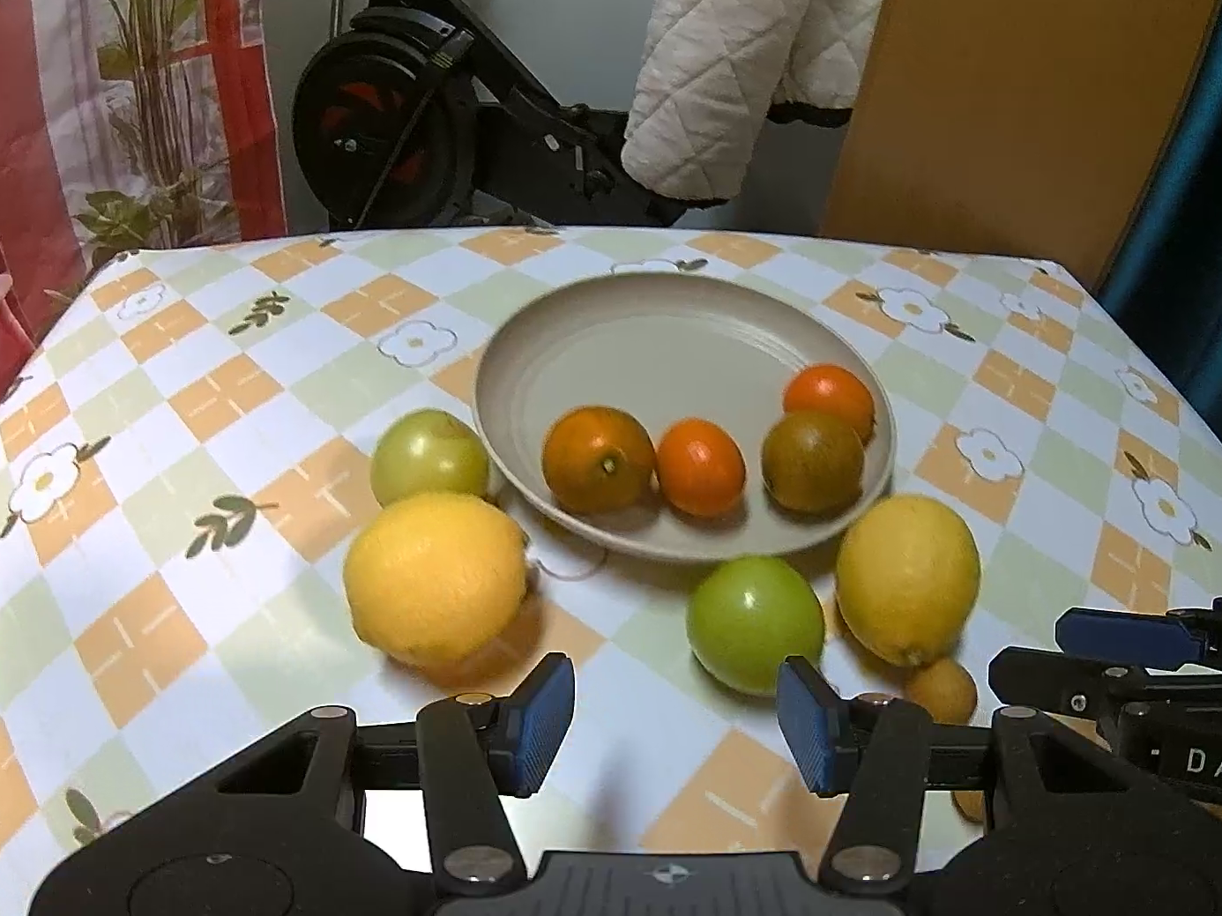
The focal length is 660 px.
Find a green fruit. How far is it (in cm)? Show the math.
Location: (753, 611)
Edges: (700, 662), (809, 585)
Span in the image = √((809 - 700)² + (662 - 585)²) = 133 px
Physical span ≈ 4.5 cm
Depth = focal length × physical span / span in the image = 660 × 4.5 / 133 = 22.3 cm
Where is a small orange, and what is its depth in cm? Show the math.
Location: (826, 388)
Edges: (790, 380), (874, 414)
Span in the image = √((874 - 790)² + (414 - 380)²) = 91 px
Physical span ≈ 4.3 cm
Depth = focal length × physical span / span in the image = 660 × 4.3 / 91 = 31.2 cm
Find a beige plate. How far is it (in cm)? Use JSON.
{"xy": [650, 345], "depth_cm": 34.6}
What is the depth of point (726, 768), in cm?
21.7
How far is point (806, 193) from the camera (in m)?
1.163
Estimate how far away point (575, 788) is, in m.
0.205
